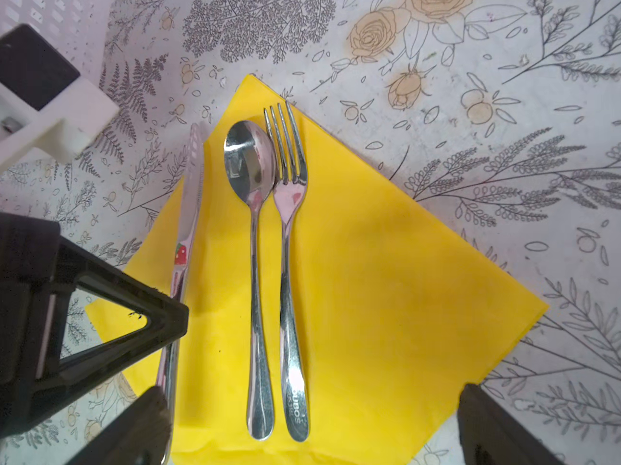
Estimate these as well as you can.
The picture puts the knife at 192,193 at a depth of 215 millimetres.
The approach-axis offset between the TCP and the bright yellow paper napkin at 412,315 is 52 millimetres.
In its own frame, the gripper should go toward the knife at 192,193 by 78 millimetres to the left and 6 millimetres up.
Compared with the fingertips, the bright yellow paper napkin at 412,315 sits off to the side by 47 millimetres to the right.
